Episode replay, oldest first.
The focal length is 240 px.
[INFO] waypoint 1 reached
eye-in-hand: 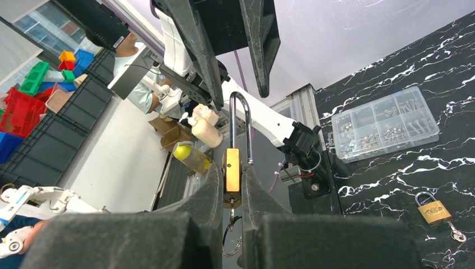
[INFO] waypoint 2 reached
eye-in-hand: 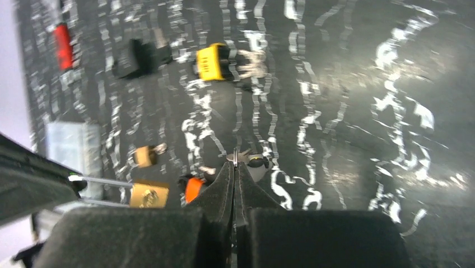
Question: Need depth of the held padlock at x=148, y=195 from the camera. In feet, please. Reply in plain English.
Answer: Estimated at 0.6 ft.

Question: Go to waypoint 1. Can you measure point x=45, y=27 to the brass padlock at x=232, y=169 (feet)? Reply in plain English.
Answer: approx 11.0 ft

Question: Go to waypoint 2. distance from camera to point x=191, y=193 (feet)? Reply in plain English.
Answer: Close to 1.2 ft.

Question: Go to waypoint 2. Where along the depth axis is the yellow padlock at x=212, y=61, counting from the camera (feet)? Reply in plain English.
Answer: Approximately 1.1 ft.

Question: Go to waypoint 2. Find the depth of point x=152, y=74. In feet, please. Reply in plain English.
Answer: Around 1.4 ft.

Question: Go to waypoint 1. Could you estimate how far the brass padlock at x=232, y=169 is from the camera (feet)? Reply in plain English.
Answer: Its depth is about 0.4 ft.

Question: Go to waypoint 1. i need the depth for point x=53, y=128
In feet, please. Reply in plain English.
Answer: 6.4 ft or so.

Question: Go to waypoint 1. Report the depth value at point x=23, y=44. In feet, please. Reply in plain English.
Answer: It's about 7.6 ft away.

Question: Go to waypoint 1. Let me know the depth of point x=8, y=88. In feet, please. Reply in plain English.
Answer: Around 6.8 ft.

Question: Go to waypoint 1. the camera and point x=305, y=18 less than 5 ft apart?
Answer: yep

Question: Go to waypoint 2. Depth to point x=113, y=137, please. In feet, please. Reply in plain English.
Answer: Approximately 1.6 ft.

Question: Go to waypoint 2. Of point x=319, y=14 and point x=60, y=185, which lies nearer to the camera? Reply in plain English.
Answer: Point x=60, y=185 is nearer the lens.

